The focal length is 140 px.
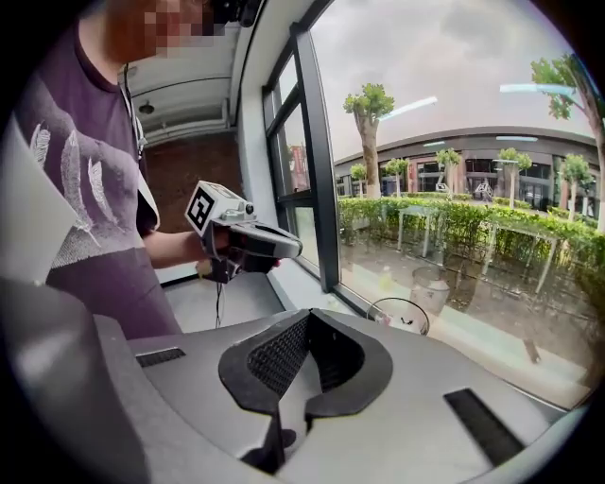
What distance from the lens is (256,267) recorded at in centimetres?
23.4

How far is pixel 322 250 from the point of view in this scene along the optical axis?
784 millimetres

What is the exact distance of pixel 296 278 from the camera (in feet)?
3.552

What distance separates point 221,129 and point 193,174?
0.788m

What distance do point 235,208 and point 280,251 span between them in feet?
0.338

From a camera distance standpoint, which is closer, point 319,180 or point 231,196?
point 231,196

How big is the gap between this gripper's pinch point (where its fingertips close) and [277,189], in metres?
1.387

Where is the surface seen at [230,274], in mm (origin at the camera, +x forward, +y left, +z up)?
(207, 121, -54)

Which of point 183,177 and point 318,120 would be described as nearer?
point 318,120

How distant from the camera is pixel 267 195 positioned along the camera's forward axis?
1.374 m

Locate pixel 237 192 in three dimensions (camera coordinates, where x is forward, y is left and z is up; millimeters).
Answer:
(2059, 1084, 756)

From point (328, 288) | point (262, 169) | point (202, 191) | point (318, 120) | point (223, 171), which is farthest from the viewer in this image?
point (223, 171)

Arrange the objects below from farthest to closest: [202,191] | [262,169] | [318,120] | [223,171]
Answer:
[223,171] → [262,169] → [318,120] → [202,191]

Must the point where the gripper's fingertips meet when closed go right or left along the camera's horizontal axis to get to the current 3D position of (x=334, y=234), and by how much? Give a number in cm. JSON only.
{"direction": "right", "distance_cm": 16.1}

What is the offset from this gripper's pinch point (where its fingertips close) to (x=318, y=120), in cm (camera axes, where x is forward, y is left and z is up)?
(50.0, -6.6, 66.9)

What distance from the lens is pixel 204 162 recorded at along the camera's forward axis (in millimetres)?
1740

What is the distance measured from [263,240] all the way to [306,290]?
0.813m

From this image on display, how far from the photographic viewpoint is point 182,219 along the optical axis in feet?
5.791

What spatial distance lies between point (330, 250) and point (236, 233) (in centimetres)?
65.9

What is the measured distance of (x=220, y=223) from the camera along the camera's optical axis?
17.6 cm

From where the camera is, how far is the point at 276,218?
4.802 ft

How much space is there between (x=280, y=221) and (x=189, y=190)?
1608 mm

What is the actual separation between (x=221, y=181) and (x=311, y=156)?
6.241 feet

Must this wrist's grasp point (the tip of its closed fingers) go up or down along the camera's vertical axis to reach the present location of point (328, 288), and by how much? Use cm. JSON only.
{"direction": "down", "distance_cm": 24.9}

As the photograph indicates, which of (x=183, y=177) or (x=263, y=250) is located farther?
(x=183, y=177)

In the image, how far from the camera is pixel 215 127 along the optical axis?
1494 millimetres

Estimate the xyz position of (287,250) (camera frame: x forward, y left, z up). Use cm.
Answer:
(19.3, 2.6, -1.5)
